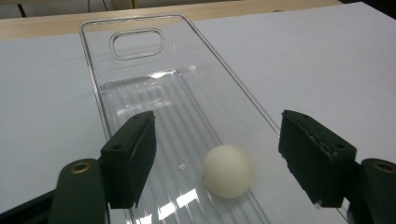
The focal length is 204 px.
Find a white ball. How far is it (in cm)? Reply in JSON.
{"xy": [228, 170], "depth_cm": 14.9}
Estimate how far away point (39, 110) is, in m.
0.20
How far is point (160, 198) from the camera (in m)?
0.17
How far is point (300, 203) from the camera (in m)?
0.18
